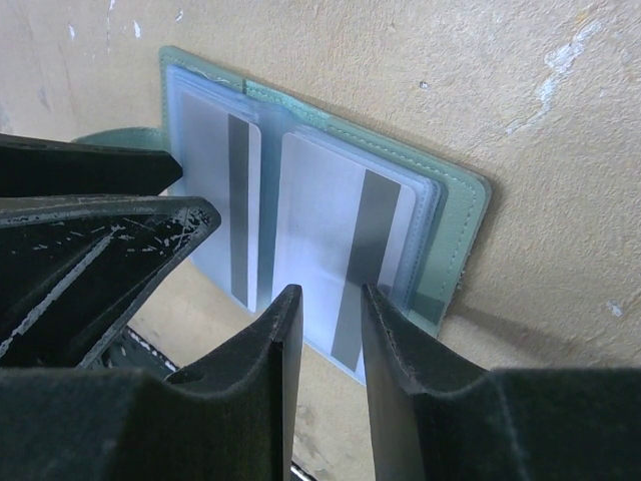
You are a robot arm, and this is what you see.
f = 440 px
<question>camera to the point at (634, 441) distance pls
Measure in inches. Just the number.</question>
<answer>1.2</answer>
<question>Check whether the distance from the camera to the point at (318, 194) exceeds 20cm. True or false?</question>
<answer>False.</answer>
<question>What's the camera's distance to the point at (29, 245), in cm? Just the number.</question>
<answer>12.8</answer>
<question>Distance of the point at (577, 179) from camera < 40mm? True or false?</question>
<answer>False.</answer>
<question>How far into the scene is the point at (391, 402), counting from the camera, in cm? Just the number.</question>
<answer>7.3</answer>
